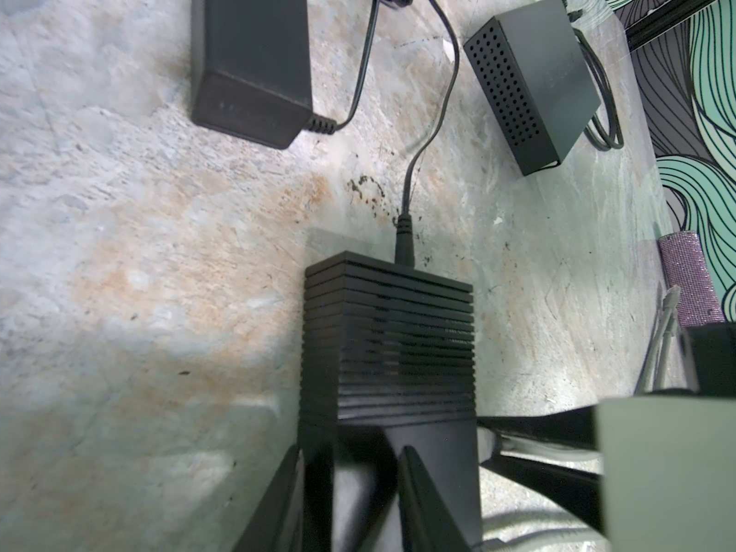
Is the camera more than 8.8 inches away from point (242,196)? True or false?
False.
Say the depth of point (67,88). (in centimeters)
8.3 centimeters.
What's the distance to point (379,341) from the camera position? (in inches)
3.9 inches.
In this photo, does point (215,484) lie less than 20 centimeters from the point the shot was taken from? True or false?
True.
